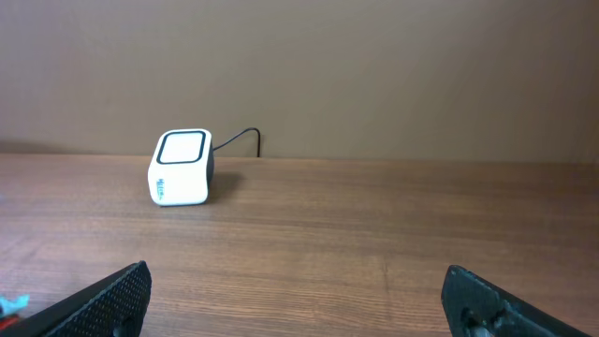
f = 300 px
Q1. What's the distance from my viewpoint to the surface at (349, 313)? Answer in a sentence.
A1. Along the camera's viewing axis, the surface at (349, 313) is 29.8 centimeters out.

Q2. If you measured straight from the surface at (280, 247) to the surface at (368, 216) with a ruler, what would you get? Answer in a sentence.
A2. From the surface at (280, 247) to the surface at (368, 216) it is 14.1 centimeters.

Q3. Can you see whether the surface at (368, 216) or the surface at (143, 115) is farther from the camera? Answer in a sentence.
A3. Between the surface at (368, 216) and the surface at (143, 115), the object deeper in the scene is the surface at (143, 115).

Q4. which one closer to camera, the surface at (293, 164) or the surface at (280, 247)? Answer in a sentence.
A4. Out of the surface at (293, 164) and the surface at (280, 247), closest to the camera is the surface at (280, 247).

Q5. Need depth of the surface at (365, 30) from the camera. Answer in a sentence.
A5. The z-distance from the camera to the surface at (365, 30) is 52.5 centimeters.

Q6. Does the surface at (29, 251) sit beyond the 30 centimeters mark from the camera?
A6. Yes

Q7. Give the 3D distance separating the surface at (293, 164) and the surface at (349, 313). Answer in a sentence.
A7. The surface at (349, 313) lies at a distance from the surface at (293, 164) of about 35.4 centimeters.

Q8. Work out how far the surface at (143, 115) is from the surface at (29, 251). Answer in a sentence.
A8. Measured point to point, the surface at (143, 115) and the surface at (29, 251) are 32.9 centimeters apart.

